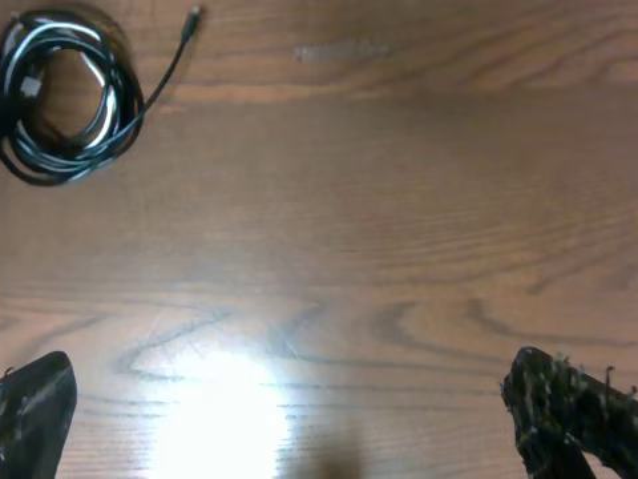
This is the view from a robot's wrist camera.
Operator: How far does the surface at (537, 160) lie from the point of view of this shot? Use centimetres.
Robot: around 38.8 cm
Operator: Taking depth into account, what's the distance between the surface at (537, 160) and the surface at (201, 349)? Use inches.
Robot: around 13.3 in
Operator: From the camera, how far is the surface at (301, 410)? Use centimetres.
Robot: around 37.8 cm
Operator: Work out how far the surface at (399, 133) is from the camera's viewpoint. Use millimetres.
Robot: around 384 mm
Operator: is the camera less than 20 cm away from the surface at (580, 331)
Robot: no
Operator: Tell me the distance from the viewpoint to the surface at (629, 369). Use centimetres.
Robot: around 38.8 cm
